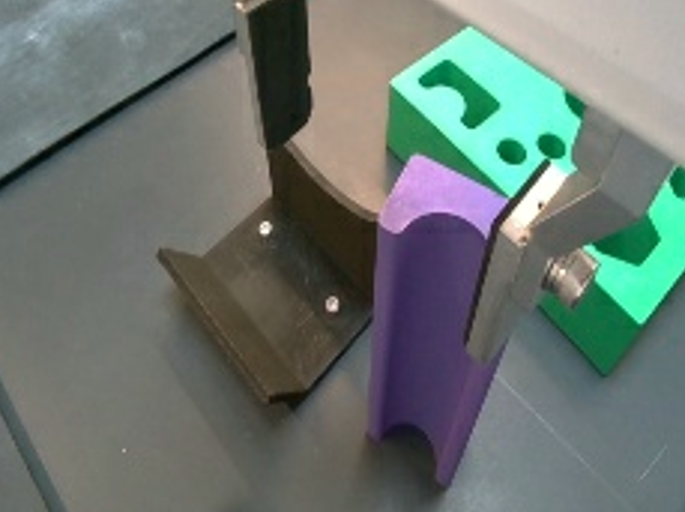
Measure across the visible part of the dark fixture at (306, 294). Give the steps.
Physical span ≈ 11.7 cm
Opposite edges: (243, 222), (350, 343)
Apparent span = sqrt((350 - 243)^2 + (343 - 222)^2) = 162 px
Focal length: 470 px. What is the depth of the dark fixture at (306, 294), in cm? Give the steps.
Distance = focal length * physical span / apparent span = 470 * 11.7 / 162 = 33.9 cm
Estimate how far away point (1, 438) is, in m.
0.28
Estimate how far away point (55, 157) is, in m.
0.41
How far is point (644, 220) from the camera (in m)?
0.32
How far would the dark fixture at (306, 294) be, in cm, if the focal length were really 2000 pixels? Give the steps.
Distance = focal length * physical span / apparent span = 2000 * 11.7 / 162 = 144.4 cm
